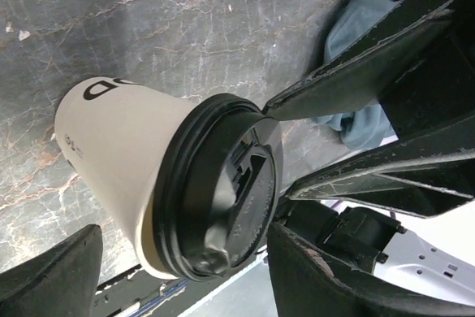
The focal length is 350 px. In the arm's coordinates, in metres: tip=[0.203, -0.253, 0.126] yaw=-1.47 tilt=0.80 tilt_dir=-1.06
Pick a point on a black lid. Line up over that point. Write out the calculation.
Black lid: at (216, 191)
Where the gripper would land: (182, 231)
Error right in the image ≈ 0.009 m
Error up in the image ≈ 0.021 m
Image right, in the arm's axes = (cos(yaw), sin(yaw)) = (cos(-1.47), sin(-1.47)) = (0.101, -0.995)
Image up, in the arm's axes = (-sin(yaw), cos(yaw)) = (0.995, 0.101)
Move = error right × image right + error up × image up = 0.009 × (0.101, -0.995) + 0.021 × (0.995, 0.101) = (0.022, -0.007) m
Goal = tip + move = (0.203, -0.253) + (0.022, -0.007) = (0.225, -0.260) m
Length of the move = √(0.022² + (-0.007)²) = 0.023 m
Lined up already (within 0.02 m)? 0.023 ≥ 0.02, so no
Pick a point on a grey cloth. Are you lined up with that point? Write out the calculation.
Grey cloth: at (362, 126)
Where the gripper would land: (182, 231)
Error right in the image ≈ 0.385 m
Error up in the image ≈ -0.092 m, after correcting for the viewing angle (in raw pixels, the point is above the landing spot)
Image right, in the arm's axes = (cos(yaw), sin(yaw)) = (cos(-1.47), sin(-1.47)) = (0.101, -0.995)
Image up, in the arm's axes = (-sin(yaw), cos(yaw)) = (0.995, 0.101)
Move = error right × image right + error up × image up = 0.385 × (0.101, -0.995) + (-0.092) × (0.995, 0.101) = (-0.053, -0.392) m
Goal = tip + move = (0.203, -0.253) + (-0.053, -0.392) = (0.150, -0.645) m
Length of the move = √((-0.053)² + (-0.392)²) = 0.396 m
Lined up (within 0.02 m)? 0.396 ≥ 0.02, so no
